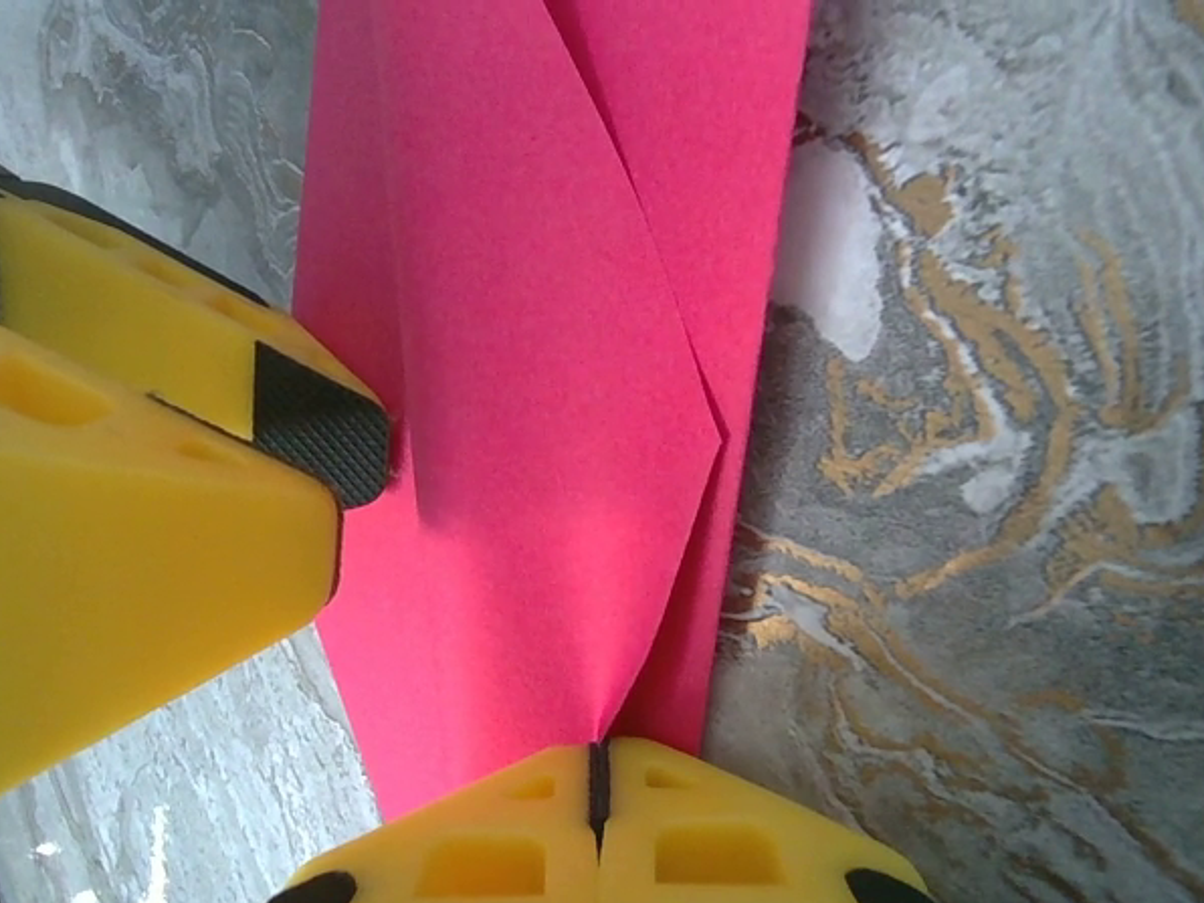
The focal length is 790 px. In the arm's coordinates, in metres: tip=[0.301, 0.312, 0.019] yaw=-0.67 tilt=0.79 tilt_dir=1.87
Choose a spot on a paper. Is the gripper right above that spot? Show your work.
Paper: pixel (544, 182)
Spot straight below the gripper: (626, 770)
Error right in the image ≈ -0.002 m
Error up in the image ≈ 0.069 m
Image right, in the arm's axes = (cos(yaw), sin(yaw)) = (cos(-0.67), sin(-0.67)) = (0.784, -0.621)
Image up, in the arm's axes = (-sin(yaw), cos(yaw)) = (0.621, 0.784)
Move = error right · image right + error up · image up = -0.002 · (0.784, -0.621) + 0.069 · (0.621, 0.784) = (0.041, 0.055) m
New position = tip + move = (0.301, 0.312) + (0.041, 0.055) = (0.342, 0.367) m
Length of the move = √(0.041² + 0.055²) = 0.069 m
Lined up (within 0.02 m)? 0.069 ≥ 0.02, so no
